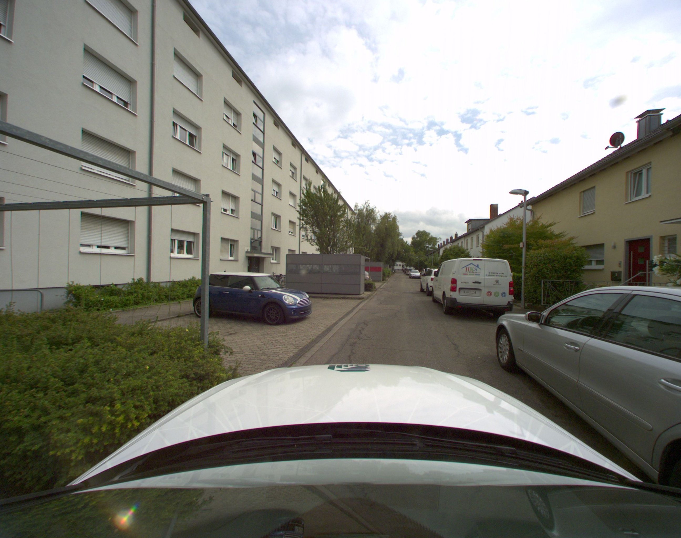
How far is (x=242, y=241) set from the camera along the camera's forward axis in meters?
17.3

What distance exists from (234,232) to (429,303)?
41.3 feet

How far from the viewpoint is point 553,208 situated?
1476 centimetres

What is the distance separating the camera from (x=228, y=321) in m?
7.37

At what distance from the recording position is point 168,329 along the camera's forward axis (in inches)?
125

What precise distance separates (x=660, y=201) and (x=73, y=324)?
15221 mm

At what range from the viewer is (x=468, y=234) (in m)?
33.0

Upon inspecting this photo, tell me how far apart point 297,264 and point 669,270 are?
13.7 m

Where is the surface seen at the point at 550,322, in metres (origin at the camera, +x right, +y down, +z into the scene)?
(2.44, 0.65, 3.02)

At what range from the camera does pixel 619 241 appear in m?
10.3

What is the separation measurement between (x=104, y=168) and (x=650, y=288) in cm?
422

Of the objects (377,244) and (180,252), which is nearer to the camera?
(180,252)

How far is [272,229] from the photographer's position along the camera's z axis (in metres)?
21.3

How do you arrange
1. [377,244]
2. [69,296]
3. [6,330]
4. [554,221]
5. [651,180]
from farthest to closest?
[377,244]
[554,221]
[651,180]
[69,296]
[6,330]

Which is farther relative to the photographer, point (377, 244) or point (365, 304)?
point (377, 244)

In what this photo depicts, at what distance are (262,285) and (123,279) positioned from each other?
6.63 m

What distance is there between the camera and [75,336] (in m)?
2.61

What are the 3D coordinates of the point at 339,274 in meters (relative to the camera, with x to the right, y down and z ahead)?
(-0.34, 0.40, 14.59)

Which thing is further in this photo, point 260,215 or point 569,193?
point 260,215

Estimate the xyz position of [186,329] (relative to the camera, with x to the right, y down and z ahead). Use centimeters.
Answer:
(-191, 73, 306)

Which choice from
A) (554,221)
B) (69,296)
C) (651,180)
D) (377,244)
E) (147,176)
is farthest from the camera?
(377,244)

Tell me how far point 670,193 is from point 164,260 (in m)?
19.3

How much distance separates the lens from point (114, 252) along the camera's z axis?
31.4ft
